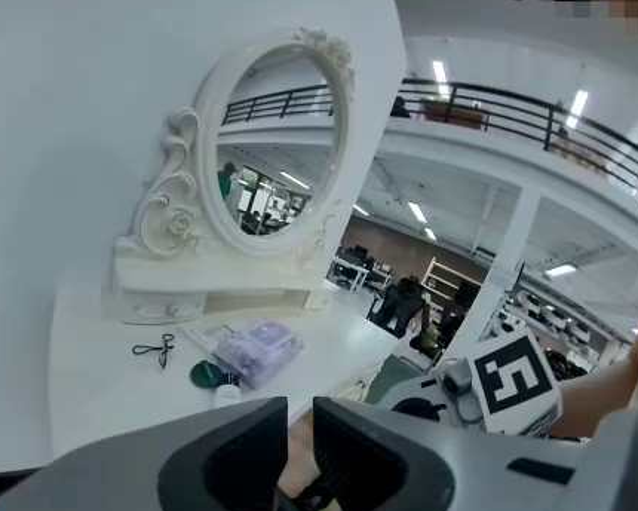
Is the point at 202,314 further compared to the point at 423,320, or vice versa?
the point at 423,320

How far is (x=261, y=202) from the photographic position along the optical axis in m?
3.933

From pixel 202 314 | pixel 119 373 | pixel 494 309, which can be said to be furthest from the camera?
pixel 494 309

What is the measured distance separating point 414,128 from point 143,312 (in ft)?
10.689

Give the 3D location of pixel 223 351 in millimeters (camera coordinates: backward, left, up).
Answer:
(-328, 159, -158)

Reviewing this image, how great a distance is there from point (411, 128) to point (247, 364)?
3222mm

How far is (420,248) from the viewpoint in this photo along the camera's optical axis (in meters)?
4.758

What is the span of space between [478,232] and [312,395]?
471.3 centimetres

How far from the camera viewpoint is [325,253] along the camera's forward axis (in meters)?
0.927

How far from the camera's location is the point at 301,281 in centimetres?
75.6

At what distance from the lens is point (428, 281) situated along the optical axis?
4786 mm

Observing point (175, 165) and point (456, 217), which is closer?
point (175, 165)

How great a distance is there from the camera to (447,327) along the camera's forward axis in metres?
2.797

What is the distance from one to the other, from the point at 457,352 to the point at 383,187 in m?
3.135

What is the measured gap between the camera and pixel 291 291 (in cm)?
74.3

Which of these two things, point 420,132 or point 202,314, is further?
point 420,132

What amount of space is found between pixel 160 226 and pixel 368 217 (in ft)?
15.500

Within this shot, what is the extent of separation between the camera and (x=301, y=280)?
2.547ft

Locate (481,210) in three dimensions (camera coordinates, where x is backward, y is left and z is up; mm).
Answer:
(-3215, -2560, 777)

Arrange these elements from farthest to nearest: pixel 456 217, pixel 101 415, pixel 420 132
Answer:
pixel 456 217
pixel 420 132
pixel 101 415

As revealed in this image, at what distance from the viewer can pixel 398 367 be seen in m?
2.366

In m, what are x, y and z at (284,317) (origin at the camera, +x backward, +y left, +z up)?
(-0.636, 0.102, -0.182)

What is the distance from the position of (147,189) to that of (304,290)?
0.521 metres
